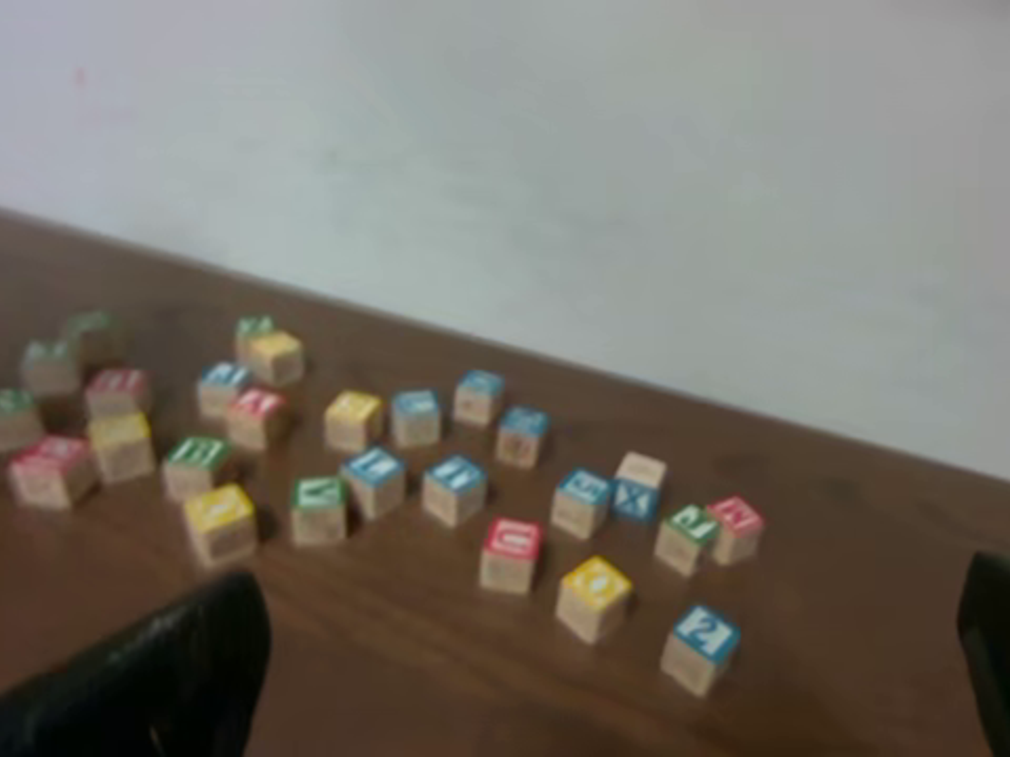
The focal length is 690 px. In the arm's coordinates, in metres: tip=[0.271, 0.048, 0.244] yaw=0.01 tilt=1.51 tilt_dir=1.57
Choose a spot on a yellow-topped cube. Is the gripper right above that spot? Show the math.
Yellow-topped cube: pixel (219, 512)
Where the gripper would land: below the picture
Error right in the picture ≈ -0.195 m
Error up in the picture ≈ 0.239 m
Picture right, in the arm's axes = (cos(yaw), sin(yaw)) = (cos(0.01), sin(0.01)) = (1.000, 0.010)
Picture up, in the arm's axes = (-sin(yaw), cos(yaw)) = (-0.010, 1.000)
Move = error right · picture right + error up · picture up = -0.195 · (1.000, 0.010) + 0.239 · (-0.010, 1.000) = (-0.197, 0.237) m
New position = tip + move = (0.271, 0.048) + (-0.197, 0.237) = (0.074, 0.285) m
Length of the move = √((-0.197)² + 0.237²) = 0.308 m
Lined up (within 0.02 m)? 0.308 ≥ 0.02, so no
